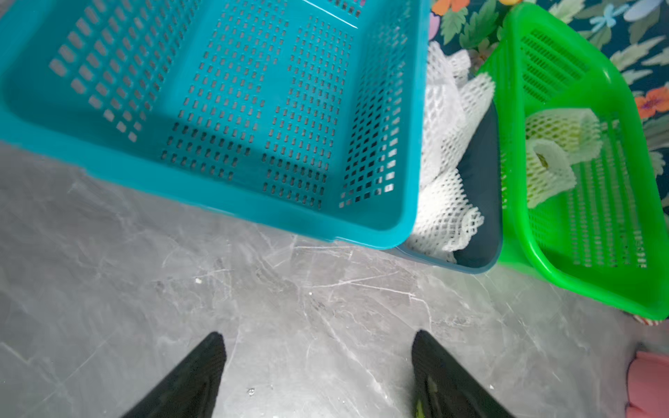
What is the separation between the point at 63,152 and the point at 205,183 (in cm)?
6.7

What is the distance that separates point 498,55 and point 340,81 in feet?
0.730

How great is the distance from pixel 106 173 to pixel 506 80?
400 mm

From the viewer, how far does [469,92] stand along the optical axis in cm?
27.0

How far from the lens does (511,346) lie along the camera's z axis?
1.021 ft

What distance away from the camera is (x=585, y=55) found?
0.368 metres

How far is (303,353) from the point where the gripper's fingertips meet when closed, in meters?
0.157

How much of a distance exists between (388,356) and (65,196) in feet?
1.102

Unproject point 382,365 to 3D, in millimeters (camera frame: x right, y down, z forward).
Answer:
(63, 155, 250)

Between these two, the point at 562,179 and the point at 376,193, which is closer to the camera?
the point at 376,193

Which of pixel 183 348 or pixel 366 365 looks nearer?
pixel 183 348

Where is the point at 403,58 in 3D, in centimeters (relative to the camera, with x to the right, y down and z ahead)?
(7.9, -14.1, 23.1)

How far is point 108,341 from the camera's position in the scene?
18.6cm

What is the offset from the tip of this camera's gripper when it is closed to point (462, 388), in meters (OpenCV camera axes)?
(0.041, -0.002, -0.027)

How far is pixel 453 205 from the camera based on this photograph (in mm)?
288

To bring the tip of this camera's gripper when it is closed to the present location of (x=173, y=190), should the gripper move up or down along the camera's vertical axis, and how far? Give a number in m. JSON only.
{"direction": "up", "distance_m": 0.061}

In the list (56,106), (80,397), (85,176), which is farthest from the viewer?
(85,176)

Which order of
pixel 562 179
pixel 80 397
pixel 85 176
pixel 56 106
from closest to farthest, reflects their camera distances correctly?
pixel 56 106 < pixel 80 397 < pixel 85 176 < pixel 562 179

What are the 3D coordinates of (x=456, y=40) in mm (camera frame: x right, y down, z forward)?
(234, -278, 407)

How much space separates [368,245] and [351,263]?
111 millimetres

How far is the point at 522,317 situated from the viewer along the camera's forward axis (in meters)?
0.328

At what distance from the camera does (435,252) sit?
0.259 m

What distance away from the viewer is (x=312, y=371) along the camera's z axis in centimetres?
22.7

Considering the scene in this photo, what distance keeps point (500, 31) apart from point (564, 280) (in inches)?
14.99

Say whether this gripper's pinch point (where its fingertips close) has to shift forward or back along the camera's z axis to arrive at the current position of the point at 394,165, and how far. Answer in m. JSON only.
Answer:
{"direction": "forward", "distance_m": 0.102}

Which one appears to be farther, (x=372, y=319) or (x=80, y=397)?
(x=372, y=319)

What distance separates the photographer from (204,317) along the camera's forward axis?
210mm
